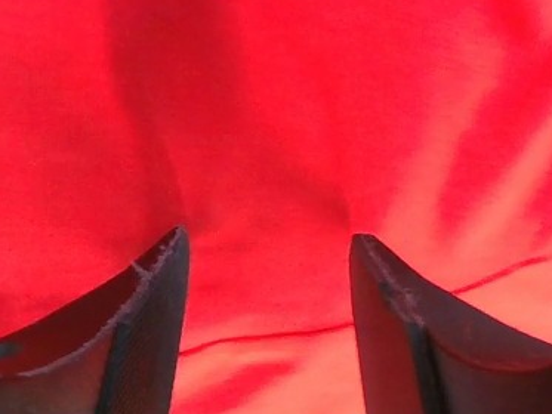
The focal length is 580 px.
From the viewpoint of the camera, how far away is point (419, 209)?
0.161 metres

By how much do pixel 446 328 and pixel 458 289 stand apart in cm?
10.3

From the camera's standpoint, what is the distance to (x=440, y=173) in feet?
0.512

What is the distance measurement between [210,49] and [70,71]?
3.1 centimetres

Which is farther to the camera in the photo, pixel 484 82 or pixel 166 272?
pixel 484 82

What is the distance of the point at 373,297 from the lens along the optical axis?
11.4 cm

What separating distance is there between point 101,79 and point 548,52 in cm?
10.8

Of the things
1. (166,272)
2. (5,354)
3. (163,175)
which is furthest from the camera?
(163,175)

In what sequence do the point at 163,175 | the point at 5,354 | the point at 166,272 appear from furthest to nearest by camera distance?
the point at 163,175
the point at 166,272
the point at 5,354

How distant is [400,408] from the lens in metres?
0.093

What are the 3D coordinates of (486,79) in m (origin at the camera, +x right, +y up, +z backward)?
(0.053, 0.032, -0.144)

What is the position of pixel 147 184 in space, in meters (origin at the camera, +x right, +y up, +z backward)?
(-0.031, 0.006, -0.142)

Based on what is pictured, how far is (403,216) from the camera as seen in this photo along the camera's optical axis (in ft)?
0.529

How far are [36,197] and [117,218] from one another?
0.76 inches

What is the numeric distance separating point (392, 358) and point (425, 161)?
0.069 meters

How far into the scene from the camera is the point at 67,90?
12.6cm

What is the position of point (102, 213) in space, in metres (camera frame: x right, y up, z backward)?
(-0.042, -0.001, -0.142)

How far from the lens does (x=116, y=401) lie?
3.28 inches

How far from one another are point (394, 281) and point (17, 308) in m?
0.098

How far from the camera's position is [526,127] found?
15.2 centimetres

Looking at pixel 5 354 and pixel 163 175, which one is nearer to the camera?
pixel 5 354

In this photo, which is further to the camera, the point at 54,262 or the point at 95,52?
the point at 54,262

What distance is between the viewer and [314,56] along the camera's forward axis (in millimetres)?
133
